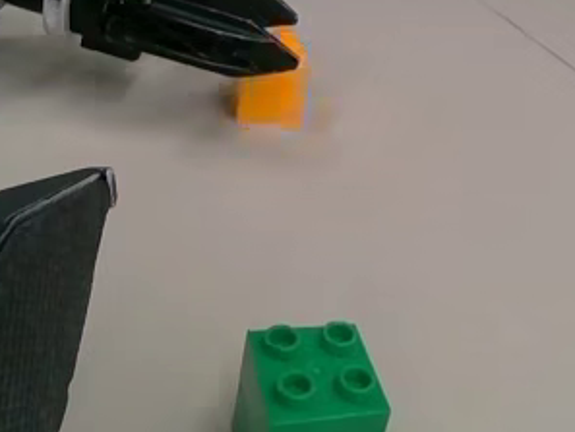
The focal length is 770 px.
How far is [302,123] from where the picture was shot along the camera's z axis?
0.387 meters

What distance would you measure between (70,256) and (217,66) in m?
0.260

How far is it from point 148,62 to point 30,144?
0.104 metres

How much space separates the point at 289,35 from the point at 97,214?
29.3 cm

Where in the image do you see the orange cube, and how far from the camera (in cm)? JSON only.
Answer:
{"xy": [268, 95], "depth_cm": 36.9}

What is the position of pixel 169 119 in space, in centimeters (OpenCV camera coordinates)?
(-5.6, -4.7, 37.0)

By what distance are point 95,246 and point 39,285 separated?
0.017 meters

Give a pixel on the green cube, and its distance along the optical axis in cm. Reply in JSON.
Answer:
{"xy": [310, 415], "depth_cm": 18.4}

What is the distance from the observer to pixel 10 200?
81 millimetres

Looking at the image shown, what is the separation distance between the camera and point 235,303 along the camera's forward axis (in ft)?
0.881

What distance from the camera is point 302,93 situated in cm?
37.6

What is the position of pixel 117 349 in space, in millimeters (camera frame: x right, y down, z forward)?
(-52, 40, 245)

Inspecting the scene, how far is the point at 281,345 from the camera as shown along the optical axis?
0.659ft

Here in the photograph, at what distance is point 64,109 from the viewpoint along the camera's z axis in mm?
365

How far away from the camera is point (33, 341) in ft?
0.258

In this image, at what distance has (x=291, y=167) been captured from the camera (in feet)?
1.147
